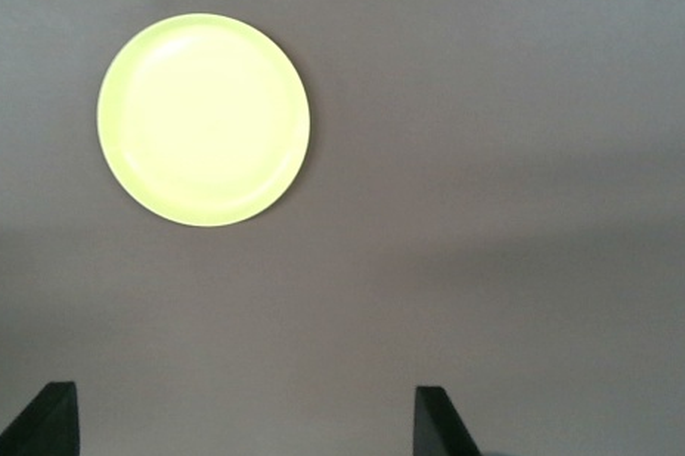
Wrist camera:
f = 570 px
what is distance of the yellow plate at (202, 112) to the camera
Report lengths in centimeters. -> Roughly 50.8 cm
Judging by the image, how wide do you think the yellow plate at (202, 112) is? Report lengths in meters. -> Roughly 0.187 m
